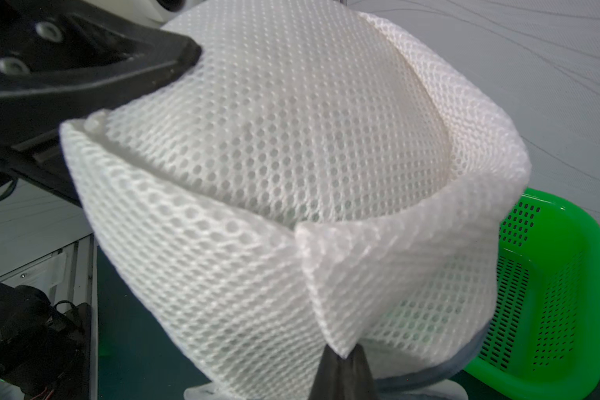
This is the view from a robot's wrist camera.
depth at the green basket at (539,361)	29.4 cm.
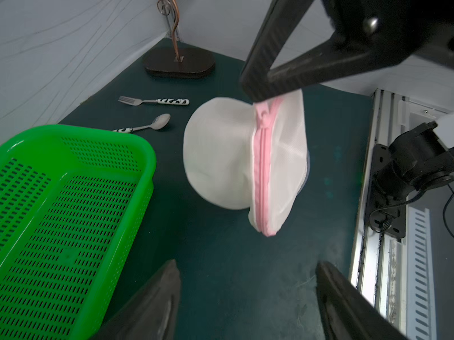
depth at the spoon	46.3 cm.
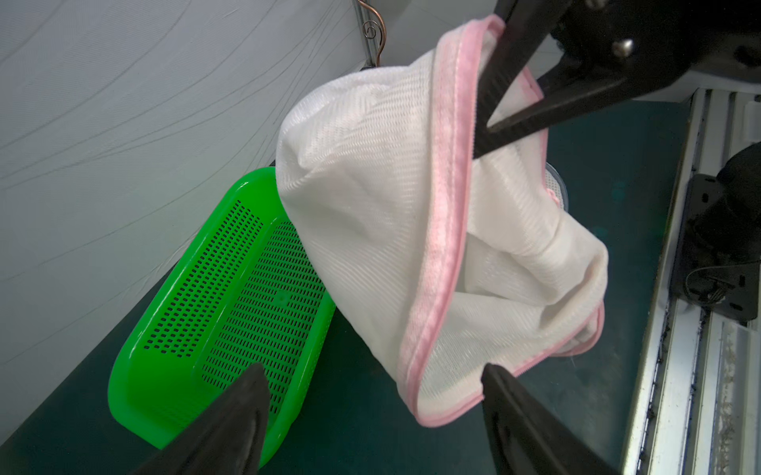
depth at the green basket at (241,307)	44.3 cm.
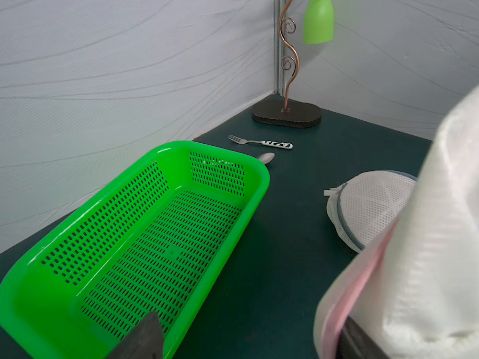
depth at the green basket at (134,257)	40.9 cm.
